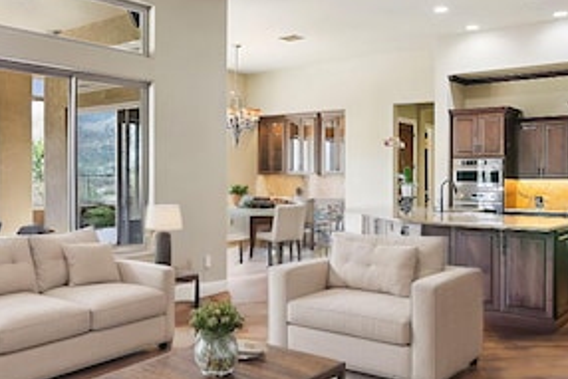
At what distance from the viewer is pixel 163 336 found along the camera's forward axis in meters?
4.51

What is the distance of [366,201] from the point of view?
36.3 ft

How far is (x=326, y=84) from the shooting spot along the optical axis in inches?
456

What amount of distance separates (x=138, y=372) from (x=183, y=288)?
3.71 m

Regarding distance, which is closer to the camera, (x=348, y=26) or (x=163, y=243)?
(x=163, y=243)

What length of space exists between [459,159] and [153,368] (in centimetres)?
734

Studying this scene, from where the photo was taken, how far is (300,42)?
9.71 m

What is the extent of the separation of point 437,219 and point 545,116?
4181mm

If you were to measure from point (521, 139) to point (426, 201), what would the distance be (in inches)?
105

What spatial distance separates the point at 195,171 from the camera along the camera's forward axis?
6.55m

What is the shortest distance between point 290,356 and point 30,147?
369cm

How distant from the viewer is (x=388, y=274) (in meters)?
4.19

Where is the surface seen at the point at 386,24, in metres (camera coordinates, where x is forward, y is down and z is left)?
(8.69, -2.34, -1.43)

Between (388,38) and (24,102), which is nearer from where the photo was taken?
(24,102)

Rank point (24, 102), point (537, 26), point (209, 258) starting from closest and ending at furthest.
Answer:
point (24, 102) < point (209, 258) < point (537, 26)

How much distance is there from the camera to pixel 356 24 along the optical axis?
865 centimetres

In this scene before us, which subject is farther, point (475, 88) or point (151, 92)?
point (475, 88)

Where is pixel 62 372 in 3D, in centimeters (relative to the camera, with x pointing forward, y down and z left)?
(380, 115, 141)

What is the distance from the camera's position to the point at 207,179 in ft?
21.9

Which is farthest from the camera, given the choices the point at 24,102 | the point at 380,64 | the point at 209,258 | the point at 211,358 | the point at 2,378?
the point at 380,64

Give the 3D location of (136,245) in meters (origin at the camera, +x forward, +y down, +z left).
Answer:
(6.17, 0.57, 1.52)

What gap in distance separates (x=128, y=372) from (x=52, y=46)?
352 centimetres

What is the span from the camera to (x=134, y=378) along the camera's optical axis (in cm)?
271
